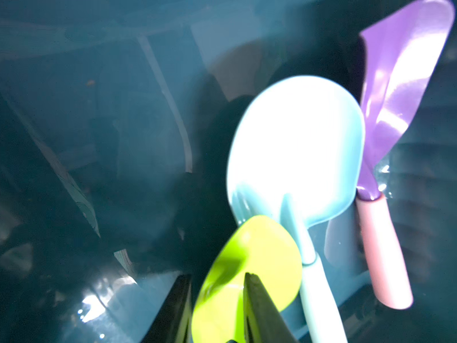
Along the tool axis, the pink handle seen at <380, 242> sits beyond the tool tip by 43 millimetres.
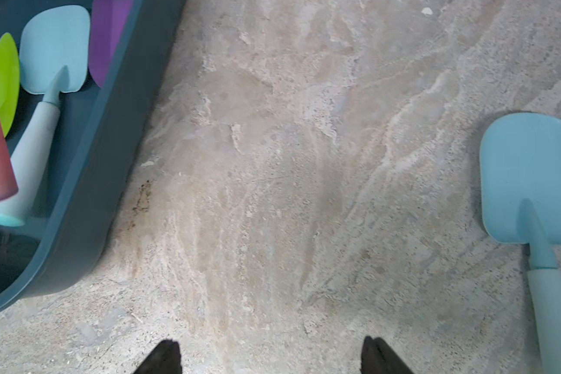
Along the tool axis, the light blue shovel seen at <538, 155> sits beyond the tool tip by 128 millimetres.
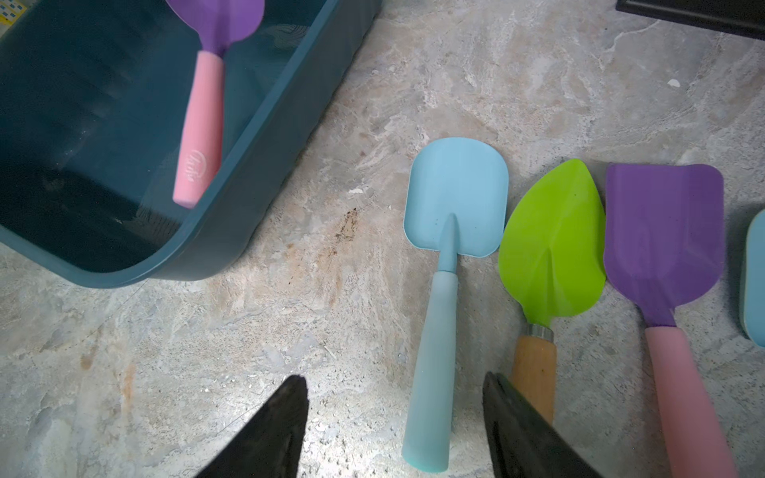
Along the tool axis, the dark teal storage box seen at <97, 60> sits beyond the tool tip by 223 millimetres.
